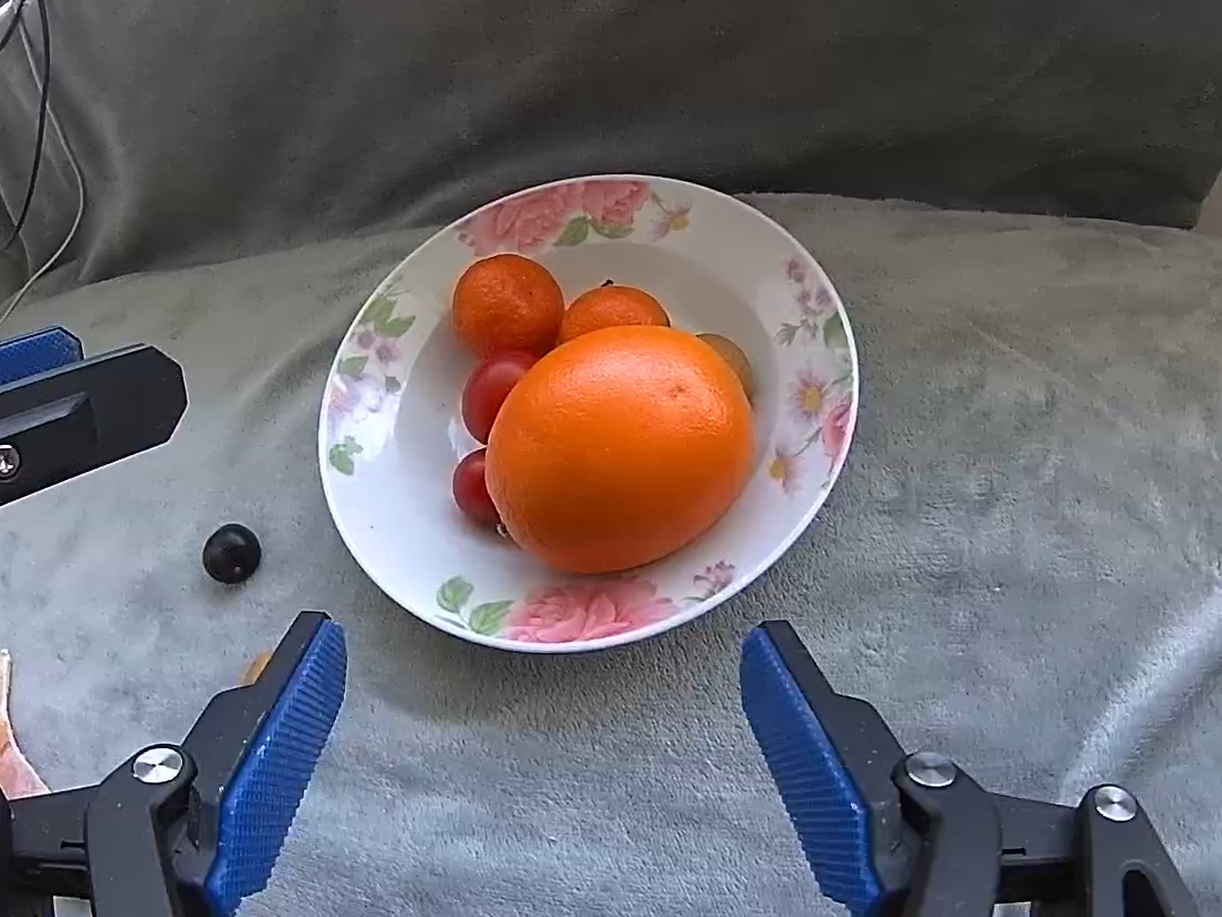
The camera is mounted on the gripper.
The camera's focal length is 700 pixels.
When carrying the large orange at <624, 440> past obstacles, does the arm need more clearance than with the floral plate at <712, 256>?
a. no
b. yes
a. no
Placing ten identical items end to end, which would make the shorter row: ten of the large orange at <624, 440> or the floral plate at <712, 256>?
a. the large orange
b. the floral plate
a. the large orange
